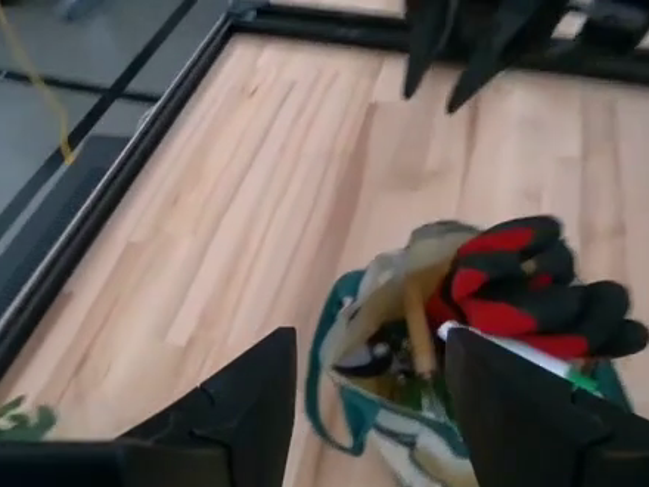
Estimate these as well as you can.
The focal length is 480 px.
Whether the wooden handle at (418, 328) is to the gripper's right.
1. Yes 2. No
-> 1
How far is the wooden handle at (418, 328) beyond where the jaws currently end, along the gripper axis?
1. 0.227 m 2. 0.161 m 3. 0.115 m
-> 1
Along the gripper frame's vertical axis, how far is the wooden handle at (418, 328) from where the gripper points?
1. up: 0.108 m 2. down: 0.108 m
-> 2
